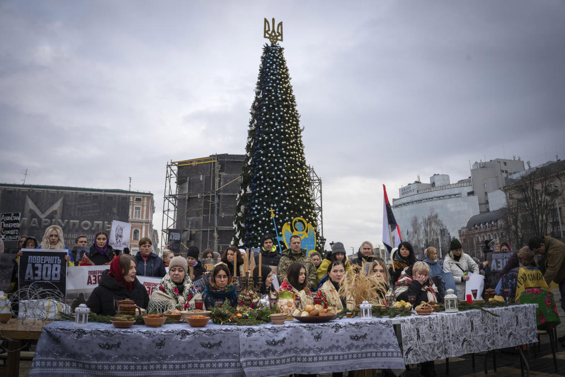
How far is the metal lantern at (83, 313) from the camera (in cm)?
339.6
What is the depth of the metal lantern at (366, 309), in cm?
412.1
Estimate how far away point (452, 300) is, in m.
4.582
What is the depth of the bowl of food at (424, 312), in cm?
433.2
